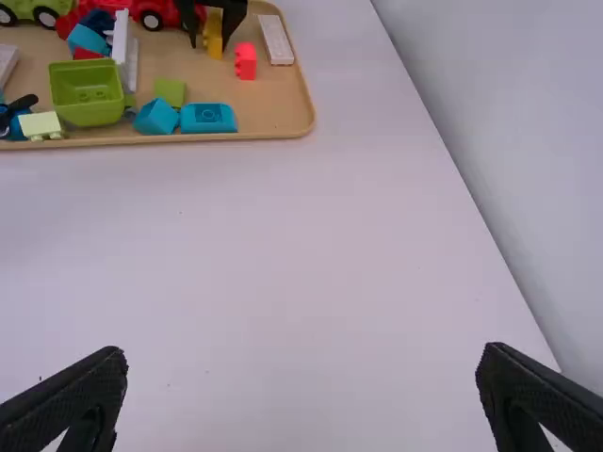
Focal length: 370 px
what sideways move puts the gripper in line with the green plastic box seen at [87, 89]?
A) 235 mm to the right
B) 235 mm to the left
B
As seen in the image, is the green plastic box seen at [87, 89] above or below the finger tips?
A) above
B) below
A
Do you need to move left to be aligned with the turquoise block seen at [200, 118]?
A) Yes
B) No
A
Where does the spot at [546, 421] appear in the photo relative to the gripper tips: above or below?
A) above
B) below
B
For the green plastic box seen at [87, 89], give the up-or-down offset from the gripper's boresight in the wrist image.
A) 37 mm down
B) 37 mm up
B
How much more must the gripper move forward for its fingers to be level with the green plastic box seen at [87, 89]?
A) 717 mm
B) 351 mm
B
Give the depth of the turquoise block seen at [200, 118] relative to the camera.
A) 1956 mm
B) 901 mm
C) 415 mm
C
